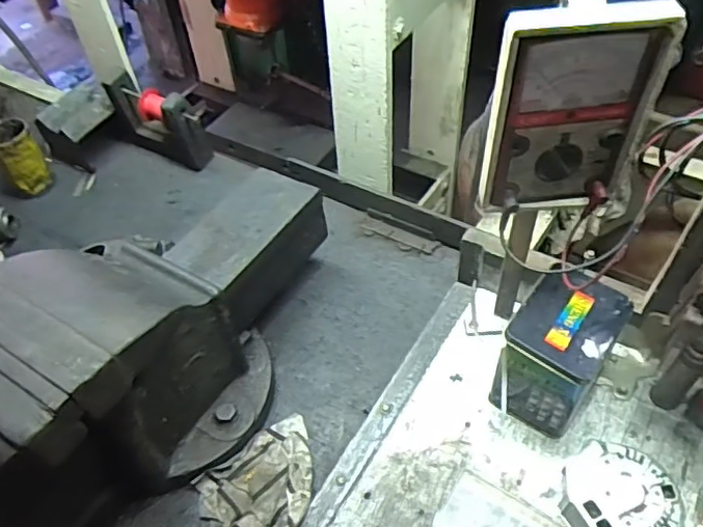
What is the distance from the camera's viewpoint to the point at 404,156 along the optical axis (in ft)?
4.561

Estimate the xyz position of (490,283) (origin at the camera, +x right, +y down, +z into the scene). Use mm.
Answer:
(185, 28, 790)

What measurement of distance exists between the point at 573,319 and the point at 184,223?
599 mm

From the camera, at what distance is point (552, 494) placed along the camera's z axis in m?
0.616

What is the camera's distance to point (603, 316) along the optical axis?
0.609 meters

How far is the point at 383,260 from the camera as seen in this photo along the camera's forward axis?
0.902 meters

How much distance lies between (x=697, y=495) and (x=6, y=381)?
66.8cm

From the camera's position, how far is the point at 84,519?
23.66 inches

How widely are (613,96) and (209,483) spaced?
1.862 feet

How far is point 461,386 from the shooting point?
708 millimetres

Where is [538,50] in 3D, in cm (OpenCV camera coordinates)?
(13.6, -15.5, 44.3)

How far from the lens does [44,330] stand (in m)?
0.497

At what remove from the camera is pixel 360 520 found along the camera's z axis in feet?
2.002

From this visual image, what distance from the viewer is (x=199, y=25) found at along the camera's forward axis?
1467 mm

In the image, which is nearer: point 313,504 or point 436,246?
point 313,504

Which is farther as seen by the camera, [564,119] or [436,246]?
[436,246]

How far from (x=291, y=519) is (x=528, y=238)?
0.400 meters

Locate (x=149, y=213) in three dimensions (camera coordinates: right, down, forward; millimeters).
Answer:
(-339, -83, 980)

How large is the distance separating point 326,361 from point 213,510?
240mm

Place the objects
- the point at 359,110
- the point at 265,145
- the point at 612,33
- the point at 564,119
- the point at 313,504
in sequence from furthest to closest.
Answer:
the point at 265,145
the point at 359,110
the point at 313,504
the point at 564,119
the point at 612,33

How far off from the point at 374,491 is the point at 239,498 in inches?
6.14

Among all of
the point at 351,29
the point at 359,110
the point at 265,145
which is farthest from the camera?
the point at 265,145

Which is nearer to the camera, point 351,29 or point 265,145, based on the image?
point 351,29
